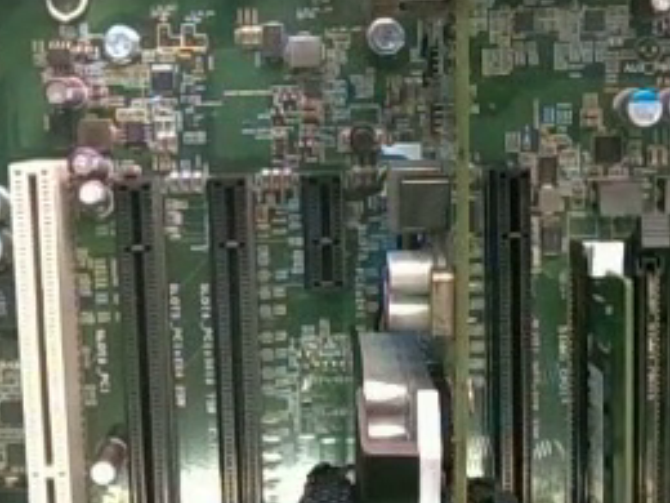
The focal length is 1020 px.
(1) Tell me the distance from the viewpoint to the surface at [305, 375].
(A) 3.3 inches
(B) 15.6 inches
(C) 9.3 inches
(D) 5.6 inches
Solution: C
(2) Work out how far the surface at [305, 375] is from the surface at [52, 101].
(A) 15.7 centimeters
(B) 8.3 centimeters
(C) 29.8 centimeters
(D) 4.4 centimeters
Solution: B
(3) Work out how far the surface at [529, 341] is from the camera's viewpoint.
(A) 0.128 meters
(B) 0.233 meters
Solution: B
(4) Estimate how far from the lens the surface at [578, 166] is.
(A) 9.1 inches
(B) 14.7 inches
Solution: A
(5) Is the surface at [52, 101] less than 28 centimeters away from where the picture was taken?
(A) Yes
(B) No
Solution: A
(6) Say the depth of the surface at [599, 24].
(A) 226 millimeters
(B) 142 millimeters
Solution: A
